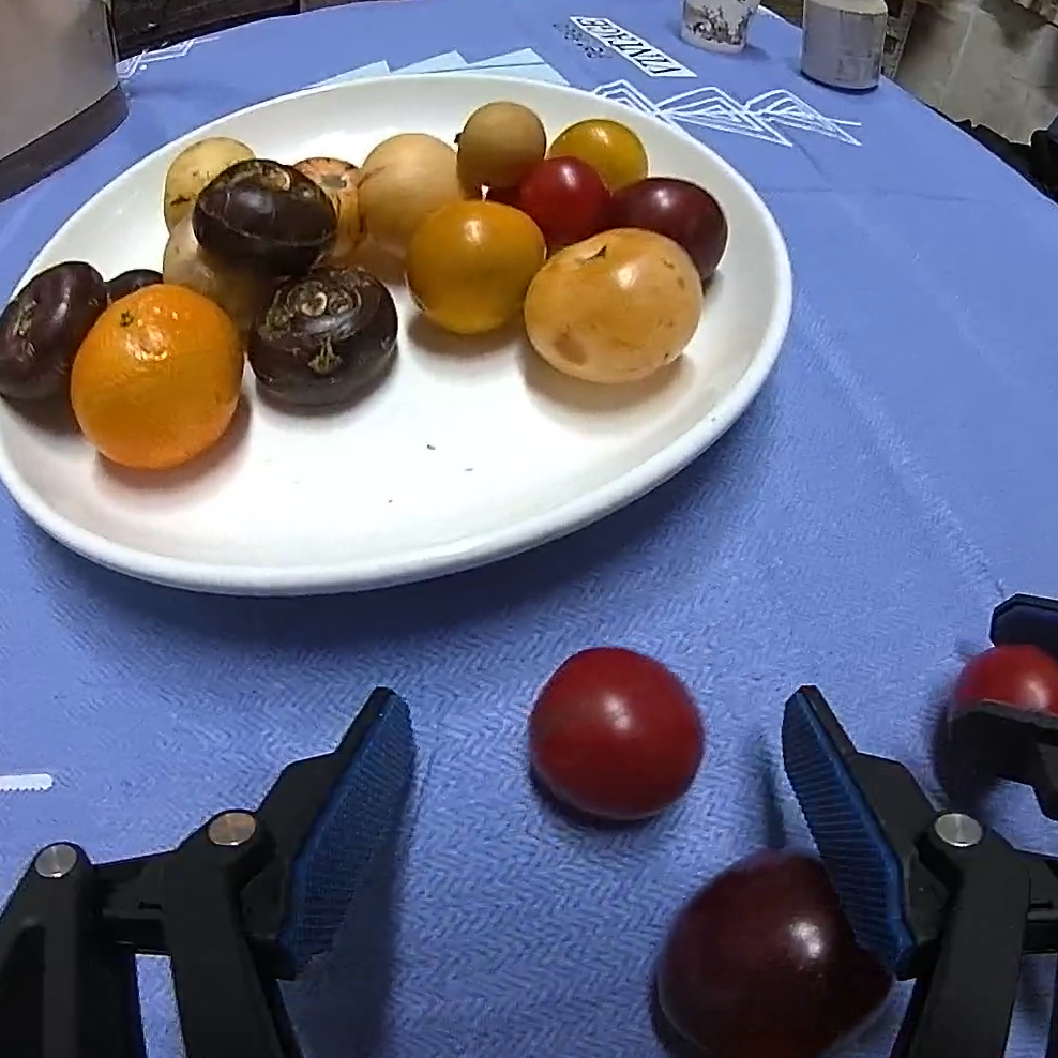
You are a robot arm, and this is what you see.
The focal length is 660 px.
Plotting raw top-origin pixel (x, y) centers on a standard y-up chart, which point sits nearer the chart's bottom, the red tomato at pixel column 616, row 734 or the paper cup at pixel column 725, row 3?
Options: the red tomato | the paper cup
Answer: the paper cup
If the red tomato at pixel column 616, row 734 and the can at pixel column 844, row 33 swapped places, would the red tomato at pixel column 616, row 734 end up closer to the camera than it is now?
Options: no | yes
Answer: no
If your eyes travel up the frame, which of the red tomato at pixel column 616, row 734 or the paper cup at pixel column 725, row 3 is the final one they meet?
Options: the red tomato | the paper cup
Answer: the paper cup
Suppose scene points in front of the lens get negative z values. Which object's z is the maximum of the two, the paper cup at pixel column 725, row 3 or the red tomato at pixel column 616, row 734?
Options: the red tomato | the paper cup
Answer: the red tomato
